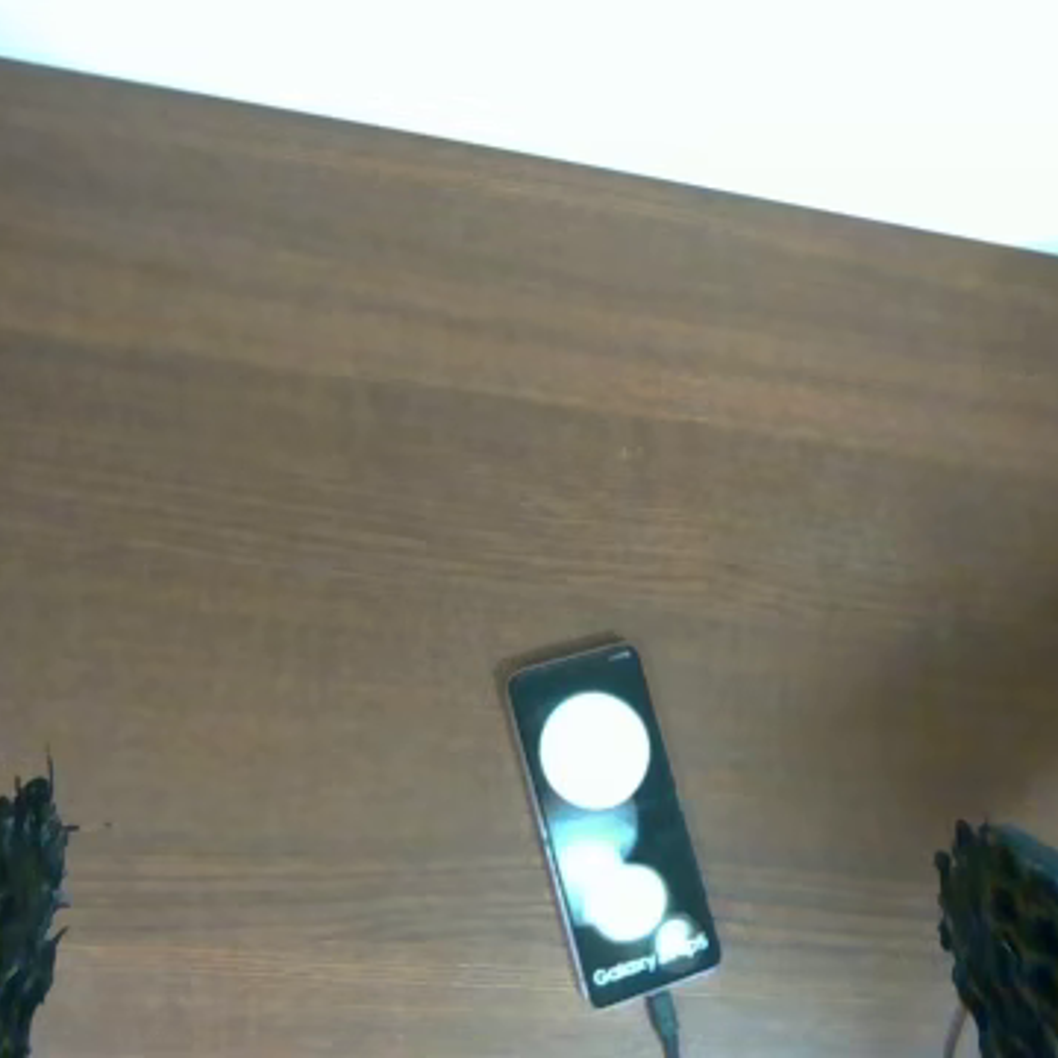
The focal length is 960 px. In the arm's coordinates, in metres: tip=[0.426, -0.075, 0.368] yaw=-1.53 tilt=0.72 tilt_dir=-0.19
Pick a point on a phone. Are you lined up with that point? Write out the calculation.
Phone: at (609, 809)
Going straight down, the gripper lands at: (360, 786)
Error right in the picture ~ 0.123 m
Error up in the picture ~ -0.010 m
Picture right, in the arm's axes = (cos(yaw), sin(yaw)) = (cos(-1.53), sin(-1.53)) = (0.041, -0.999)
Picture up, in the arm's axes = (-sin(yaw), cos(yaw)) = (0.999, 0.041)
Move = error right * picture right + error up * picture up = 0.123 * (0.041, -0.999) + (-0.010) * (0.999, 0.041) = (-0.005, -0.123) m
New position = tip + move = (0.426, -0.075) + (-0.005, -0.123) = (0.421, -0.198) m
Distance to move = sqrt((-0.005)**2 + (-0.123)**2) = 0.123 m
Lined up (within 0.02 m)? 0.123 >= 0.02, so no
